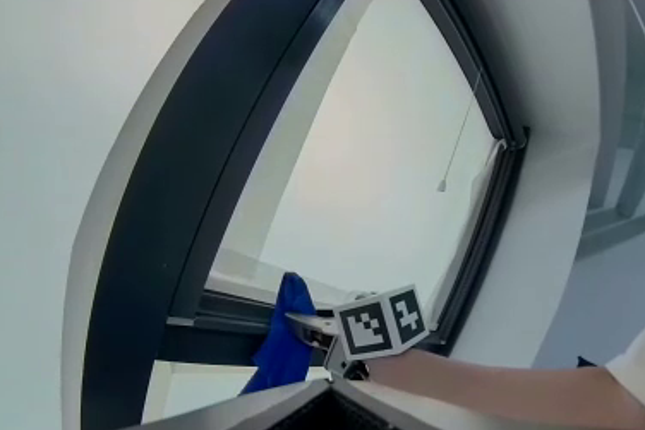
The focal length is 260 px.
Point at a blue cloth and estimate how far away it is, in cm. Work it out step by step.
Location: (282, 358)
Edges: (269, 334), (311, 349)
Apparent size = sqrt((311 - 269)**2 + (349 - 334)**2) = 45 px
Physical size ~ 6.7 cm
Distance = focal length * physical size / apparent size = 260 * 6.7 / 45 = 38.7 cm
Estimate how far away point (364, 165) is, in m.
0.500
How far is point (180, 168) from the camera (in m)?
0.219
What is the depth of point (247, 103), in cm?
24.1
